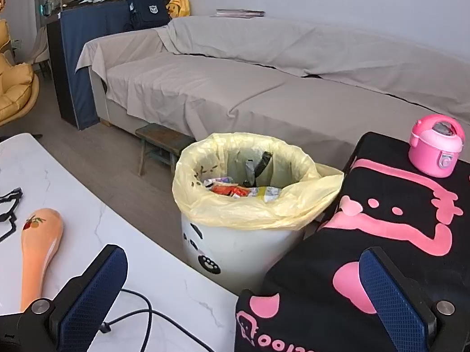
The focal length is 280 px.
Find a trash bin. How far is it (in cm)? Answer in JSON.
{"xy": [235, 238], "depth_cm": 38.5}
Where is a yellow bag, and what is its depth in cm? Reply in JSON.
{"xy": [307, 185], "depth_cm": 40.4}
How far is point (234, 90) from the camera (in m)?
1.125
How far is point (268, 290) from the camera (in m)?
0.295
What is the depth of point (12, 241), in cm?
41.5
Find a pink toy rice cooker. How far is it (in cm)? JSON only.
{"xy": [437, 139], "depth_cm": 42.9}
